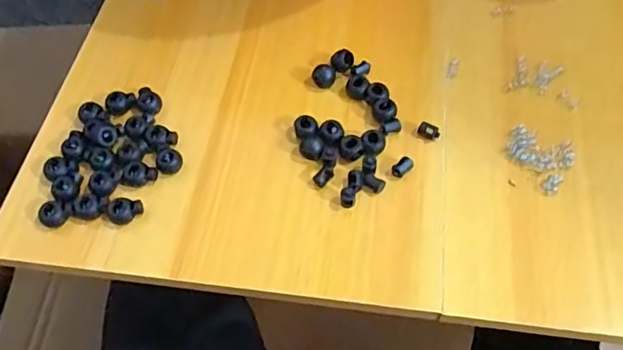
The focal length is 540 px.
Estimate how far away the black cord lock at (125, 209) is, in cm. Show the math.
Opposite edges: (106, 211), (143, 211)
Real span ≈ 2.5 cm
Span in the image = 143 - 106 = 37 px
Distance from the camera = focal length * real span / span in the image = 540 * 2.5 / 37 = 36.5 cm
